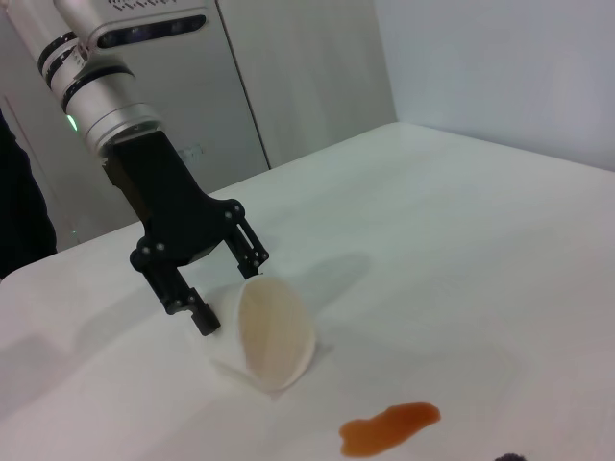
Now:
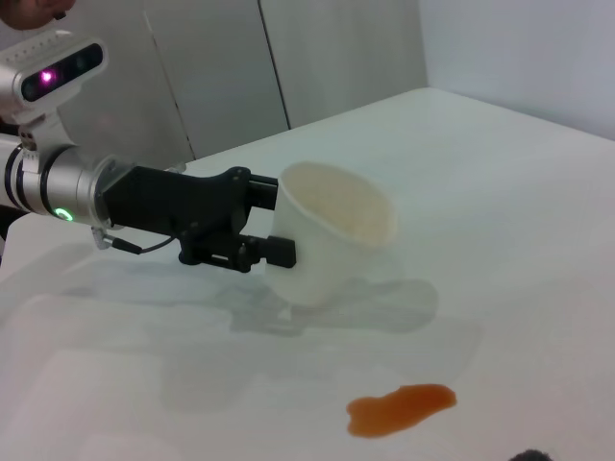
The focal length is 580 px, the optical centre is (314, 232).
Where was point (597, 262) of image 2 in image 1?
[562, 276]
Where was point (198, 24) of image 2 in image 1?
[174, 75]
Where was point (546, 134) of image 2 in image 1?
[509, 160]
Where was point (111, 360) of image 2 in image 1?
[112, 406]
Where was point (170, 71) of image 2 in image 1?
hidden
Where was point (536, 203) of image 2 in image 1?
[504, 225]
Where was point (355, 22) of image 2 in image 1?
[324, 63]
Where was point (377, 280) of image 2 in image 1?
[360, 309]
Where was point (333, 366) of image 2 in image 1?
[324, 393]
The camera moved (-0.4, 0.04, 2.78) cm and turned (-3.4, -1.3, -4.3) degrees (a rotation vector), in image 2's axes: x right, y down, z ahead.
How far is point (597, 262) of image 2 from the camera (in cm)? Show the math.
Match in image 1: (562, 276)
Lens distortion: small
With the camera's turn undone = (562, 276) rotated by (3.4, 1.3, 4.3) degrees = (574, 261)
Shift in x = 574 − 597 = -23 px
Pixels from centre = 574 − 314 = 260 px
Depth = (focal length × move right − pixels from centre × move ahead) / shift = (580 × (-0.4) − 260 × 2.78) / (-23) = (-232 − 722.8) / (-23) = -954.8 / (-23) = 41.5 cm
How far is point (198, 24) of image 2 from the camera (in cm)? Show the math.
Match in image 1: (174, 75)
Lens distortion: small
With the camera's turn undone = (174, 75) rotated by (3.4, 1.3, 4.3) degrees = (199, 29)
Shift in y = 29 − 24 = 5 px, too small to triangulate
Estimated depth ≈ 174.3 cm
